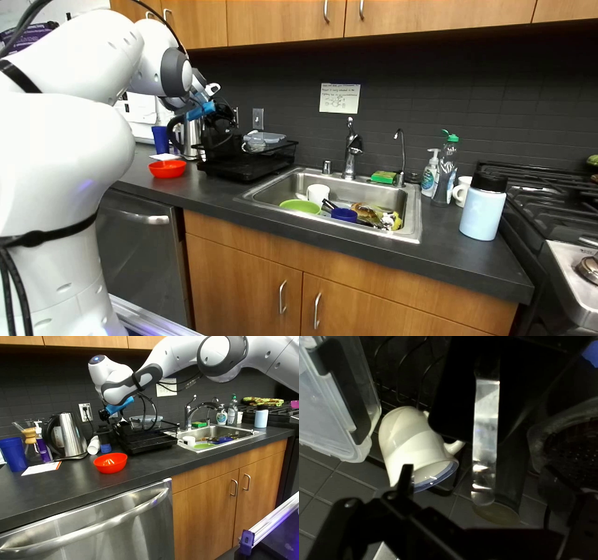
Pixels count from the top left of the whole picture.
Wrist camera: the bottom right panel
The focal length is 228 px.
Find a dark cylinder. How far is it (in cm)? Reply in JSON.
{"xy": [508, 485], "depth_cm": 28.2}
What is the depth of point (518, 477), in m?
0.293
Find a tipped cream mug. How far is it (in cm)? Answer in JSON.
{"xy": [410, 439], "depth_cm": 26.6}
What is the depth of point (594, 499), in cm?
11.2
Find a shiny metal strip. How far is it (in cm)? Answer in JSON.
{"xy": [485, 439], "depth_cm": 15.4}
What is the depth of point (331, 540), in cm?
8.3
